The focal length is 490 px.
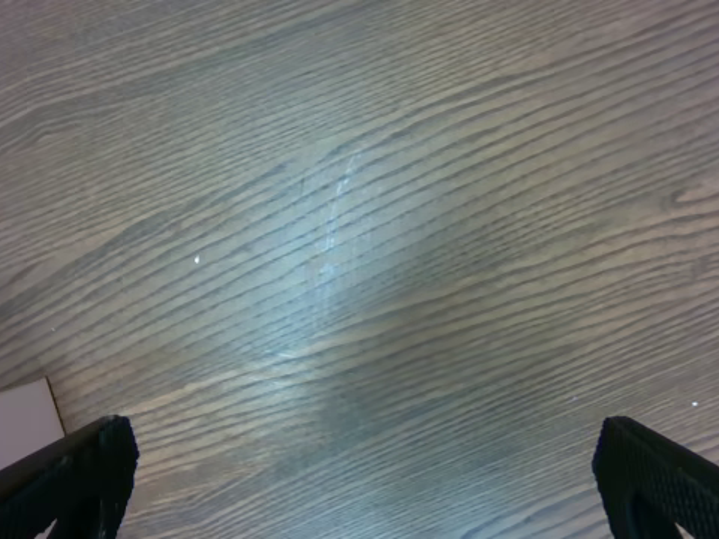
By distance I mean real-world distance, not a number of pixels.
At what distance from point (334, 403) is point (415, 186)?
0.159 meters

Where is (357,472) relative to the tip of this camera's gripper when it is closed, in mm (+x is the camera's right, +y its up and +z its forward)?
(-1, -105, 239)

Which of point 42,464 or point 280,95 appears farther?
point 280,95

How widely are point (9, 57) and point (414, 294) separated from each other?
0.331 meters

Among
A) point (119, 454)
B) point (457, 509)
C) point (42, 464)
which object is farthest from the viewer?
point (457, 509)

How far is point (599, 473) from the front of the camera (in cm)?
9.4

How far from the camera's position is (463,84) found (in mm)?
333

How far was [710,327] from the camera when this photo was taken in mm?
330

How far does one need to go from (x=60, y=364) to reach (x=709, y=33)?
1.657 ft

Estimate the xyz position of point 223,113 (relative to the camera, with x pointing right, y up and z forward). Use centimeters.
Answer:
(-9.4, 10.9, 33.6)

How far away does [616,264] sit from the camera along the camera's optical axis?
1.087 feet

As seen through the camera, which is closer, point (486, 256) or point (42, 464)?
point (42, 464)

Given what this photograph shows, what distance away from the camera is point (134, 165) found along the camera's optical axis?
0.338 metres

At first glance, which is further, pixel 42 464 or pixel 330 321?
pixel 330 321

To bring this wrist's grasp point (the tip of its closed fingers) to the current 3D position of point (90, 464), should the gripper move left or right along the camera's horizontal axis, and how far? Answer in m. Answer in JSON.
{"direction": "left", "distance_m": 0.046}

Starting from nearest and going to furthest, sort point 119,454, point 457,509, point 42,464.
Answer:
point 42,464 → point 119,454 → point 457,509

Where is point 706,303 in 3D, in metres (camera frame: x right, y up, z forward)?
(0.237, -0.023, 0.330)

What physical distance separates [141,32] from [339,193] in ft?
0.592

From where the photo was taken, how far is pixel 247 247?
0.336m

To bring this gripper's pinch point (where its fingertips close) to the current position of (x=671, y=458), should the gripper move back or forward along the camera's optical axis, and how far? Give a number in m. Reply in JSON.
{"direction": "back", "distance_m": 0.022}

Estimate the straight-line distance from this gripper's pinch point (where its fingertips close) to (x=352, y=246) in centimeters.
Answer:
24.5

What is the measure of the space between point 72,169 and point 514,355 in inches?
13.13

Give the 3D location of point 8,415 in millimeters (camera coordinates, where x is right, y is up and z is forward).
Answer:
(-214, -89, 293)

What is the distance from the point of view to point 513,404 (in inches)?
13.08

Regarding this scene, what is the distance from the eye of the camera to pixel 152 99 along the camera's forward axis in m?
0.337

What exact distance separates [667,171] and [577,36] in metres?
0.111

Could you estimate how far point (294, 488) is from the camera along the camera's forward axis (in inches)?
13.18
